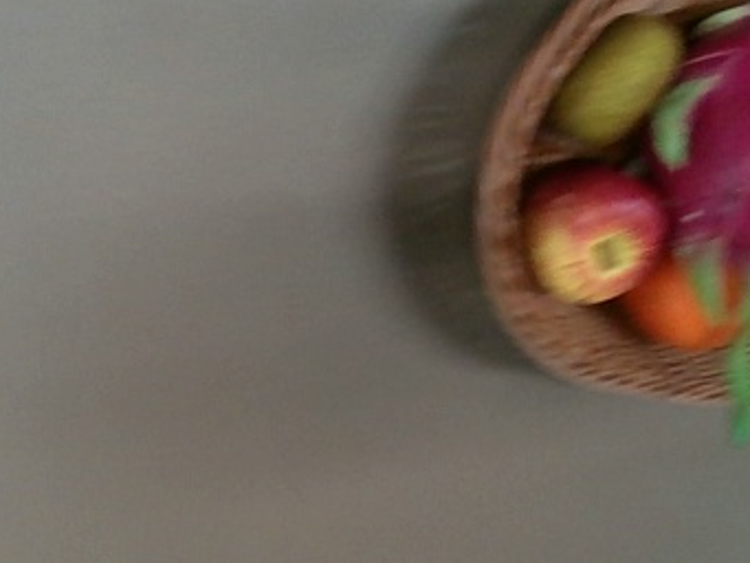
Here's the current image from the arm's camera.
Grasp planning: width of the red apple at (592, 223)? Answer: The red apple at (592, 223) is approximately 7.2 cm in width.
please estimate depth for the red apple at (592, 223) Answer: Relative to the camera, the red apple at (592, 223) sits at a depth of 42.7 cm.
